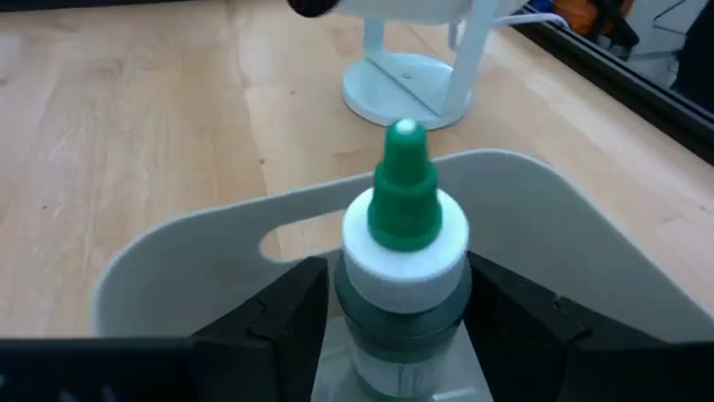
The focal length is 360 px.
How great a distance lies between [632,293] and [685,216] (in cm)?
16.7

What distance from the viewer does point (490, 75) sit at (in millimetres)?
332

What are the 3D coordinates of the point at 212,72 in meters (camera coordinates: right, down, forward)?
(-0.128, -0.114, 0.314)

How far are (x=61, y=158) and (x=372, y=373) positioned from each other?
0.25m

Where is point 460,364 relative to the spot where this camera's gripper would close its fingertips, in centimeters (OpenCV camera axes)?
(3.3, 5.1, 4.6)

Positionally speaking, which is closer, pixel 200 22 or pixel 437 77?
pixel 437 77

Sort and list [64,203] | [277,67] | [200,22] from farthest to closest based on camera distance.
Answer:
[200,22]
[277,67]
[64,203]

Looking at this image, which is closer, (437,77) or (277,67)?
(437,77)

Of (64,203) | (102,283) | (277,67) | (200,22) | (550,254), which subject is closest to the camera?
(102,283)

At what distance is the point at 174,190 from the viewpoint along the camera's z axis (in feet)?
0.71

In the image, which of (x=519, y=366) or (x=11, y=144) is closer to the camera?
(x=519, y=366)

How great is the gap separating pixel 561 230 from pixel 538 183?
18 mm

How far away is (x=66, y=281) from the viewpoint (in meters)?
0.17

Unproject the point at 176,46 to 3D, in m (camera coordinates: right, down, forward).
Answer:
(-0.174, -0.149, 0.342)

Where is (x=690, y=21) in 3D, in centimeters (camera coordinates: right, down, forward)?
(246.6, -134.9, 267.6)

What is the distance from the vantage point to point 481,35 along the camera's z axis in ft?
0.71

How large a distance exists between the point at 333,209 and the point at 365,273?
4.6 centimetres

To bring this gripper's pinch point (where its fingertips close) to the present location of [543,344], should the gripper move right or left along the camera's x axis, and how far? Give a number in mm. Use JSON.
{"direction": "right", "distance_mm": 23}

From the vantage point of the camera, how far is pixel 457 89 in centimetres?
24.4

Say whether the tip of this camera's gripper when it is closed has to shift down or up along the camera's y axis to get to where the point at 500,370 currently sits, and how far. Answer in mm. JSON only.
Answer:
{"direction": "down", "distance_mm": 19}

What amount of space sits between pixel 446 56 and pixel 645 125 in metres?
0.18

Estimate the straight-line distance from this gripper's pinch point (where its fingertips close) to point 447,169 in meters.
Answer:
0.04

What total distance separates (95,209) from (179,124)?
0.09m

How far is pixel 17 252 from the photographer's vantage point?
0.18 m

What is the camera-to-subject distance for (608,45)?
7.709ft

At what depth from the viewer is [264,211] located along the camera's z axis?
0.11 m

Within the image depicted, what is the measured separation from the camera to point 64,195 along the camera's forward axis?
211 mm
